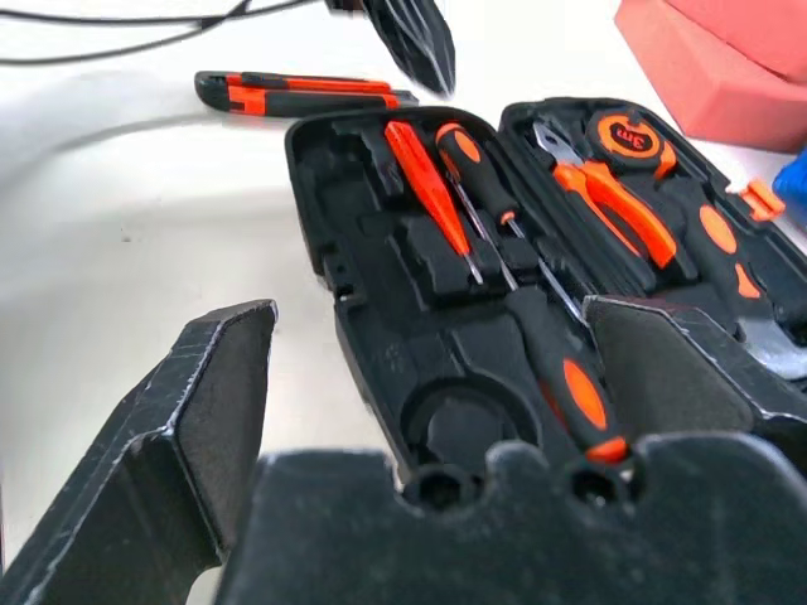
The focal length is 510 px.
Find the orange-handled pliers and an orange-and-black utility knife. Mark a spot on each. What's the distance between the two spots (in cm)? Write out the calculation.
Orange-handled pliers: pixel (586, 177), depth ≈ 30.8 cm
Orange-and-black utility knife: pixel (254, 93), depth ≈ 31.8 cm
Gap in the image plane ≈ 21.4 cm
Depth gap = 31.8 − 30.8 = 1.0 cm
Total distance = √(gap in the image plane² + depth gap²) = √(21.4² + 1.0²) = 21.4 cm
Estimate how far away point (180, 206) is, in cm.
26.5
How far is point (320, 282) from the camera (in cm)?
25.1
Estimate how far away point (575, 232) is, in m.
0.272
